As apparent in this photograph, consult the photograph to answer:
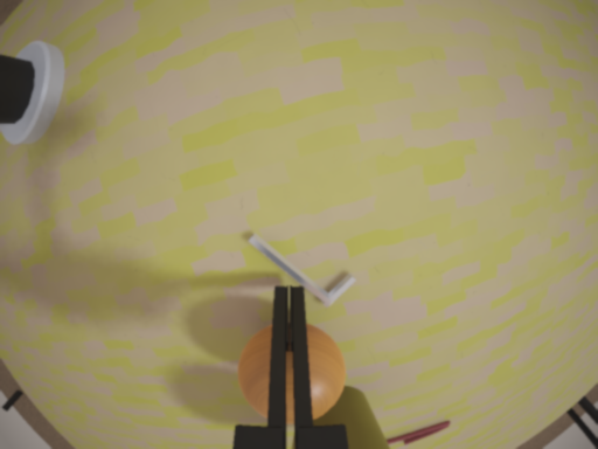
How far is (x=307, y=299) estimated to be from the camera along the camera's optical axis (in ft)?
0.56

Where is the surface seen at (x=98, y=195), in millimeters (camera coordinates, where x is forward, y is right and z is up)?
(153, -144, 21)

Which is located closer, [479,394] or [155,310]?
[155,310]

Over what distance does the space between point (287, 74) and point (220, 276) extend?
13.3 centimetres

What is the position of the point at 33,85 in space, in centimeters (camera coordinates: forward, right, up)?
(10.9, -20.3, 10.6)

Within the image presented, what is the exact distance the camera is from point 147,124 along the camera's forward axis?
142mm

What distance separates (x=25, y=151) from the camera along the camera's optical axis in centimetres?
14.0

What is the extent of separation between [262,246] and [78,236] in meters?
0.15

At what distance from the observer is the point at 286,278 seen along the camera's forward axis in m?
0.17

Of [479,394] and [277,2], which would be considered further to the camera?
[479,394]

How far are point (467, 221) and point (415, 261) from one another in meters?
0.05

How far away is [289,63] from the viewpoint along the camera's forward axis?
136mm

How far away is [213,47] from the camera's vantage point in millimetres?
132

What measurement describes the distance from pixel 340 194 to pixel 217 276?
94mm

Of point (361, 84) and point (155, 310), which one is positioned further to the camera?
point (155, 310)

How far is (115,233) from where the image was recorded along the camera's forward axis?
6.28 inches

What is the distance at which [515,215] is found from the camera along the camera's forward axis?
0.524ft
